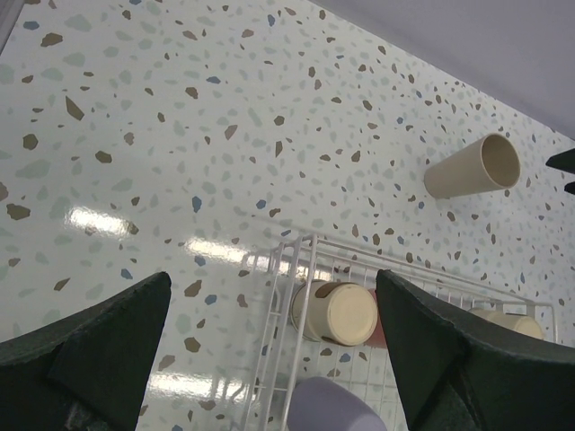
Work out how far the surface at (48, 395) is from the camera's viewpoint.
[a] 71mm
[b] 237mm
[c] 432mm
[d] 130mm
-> [a]
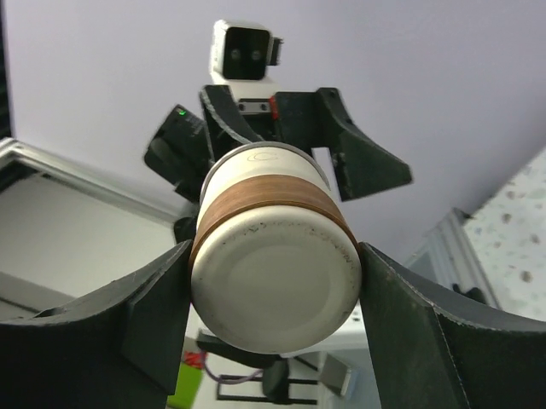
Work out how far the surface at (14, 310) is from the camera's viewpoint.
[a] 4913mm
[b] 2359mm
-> [b]
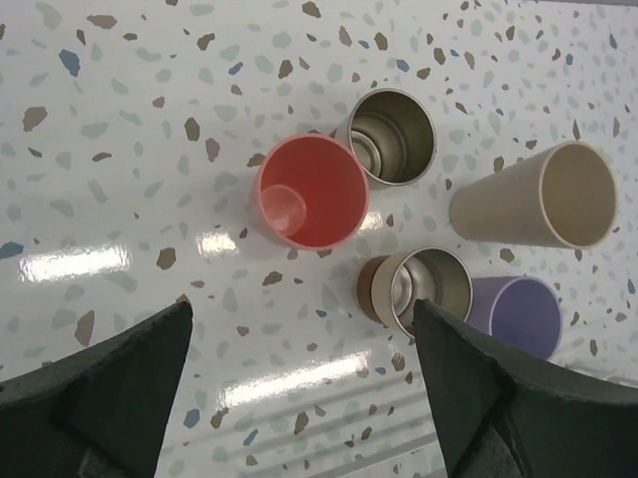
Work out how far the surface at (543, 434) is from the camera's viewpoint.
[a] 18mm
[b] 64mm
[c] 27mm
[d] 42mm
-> [b]
